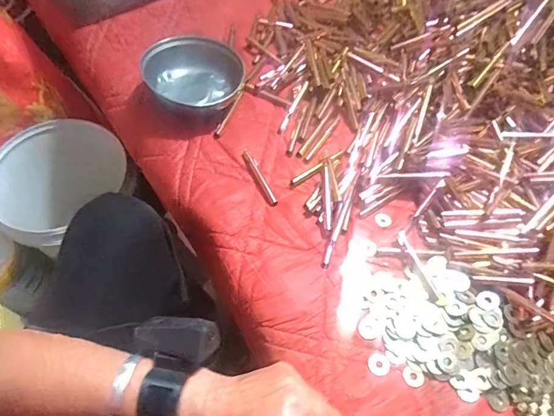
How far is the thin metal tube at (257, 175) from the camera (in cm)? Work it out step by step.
Endpoints: (244, 151), (274, 206)
True size ≈ 8.4 cm
Size in the image = √((274 − 244)² + (206 − 151)²) = 63 px
Focal length ≈ 380 px
Depth = focal length × true size / size in the image = 380 × 8.4 / 63 = 50.7 cm
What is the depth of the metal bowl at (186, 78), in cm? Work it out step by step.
Endpoints: (140, 74), (245, 74)
True size ≈ 15.4 cm
Size in the image = 245 − 140 = 105 px
Depth = focal length × true size / size in the image = 380 × 15.4 / 105 = 55.7 cm
